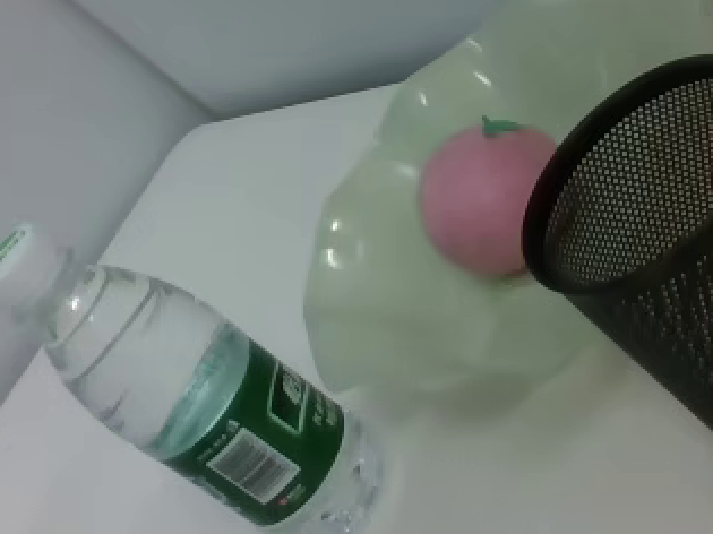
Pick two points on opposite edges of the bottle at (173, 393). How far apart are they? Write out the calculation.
True size ≈ 5.9 cm
Edge pixels: (137, 449), (224, 319)
Size in the image = √((224 − 137)² + (449 − 319)²) = 156 px
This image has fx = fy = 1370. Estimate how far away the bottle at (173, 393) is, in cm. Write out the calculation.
Depth = focal length × true size / size in the image = 1370 × 5.9 / 156 = 51.8 cm
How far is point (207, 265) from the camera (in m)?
0.830
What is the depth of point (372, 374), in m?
0.523
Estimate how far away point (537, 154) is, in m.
0.559
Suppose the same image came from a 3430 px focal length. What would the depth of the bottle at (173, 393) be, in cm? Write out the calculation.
Depth = focal length × true size / size in the image = 3430 × 5.9 / 156 = 129.7 cm
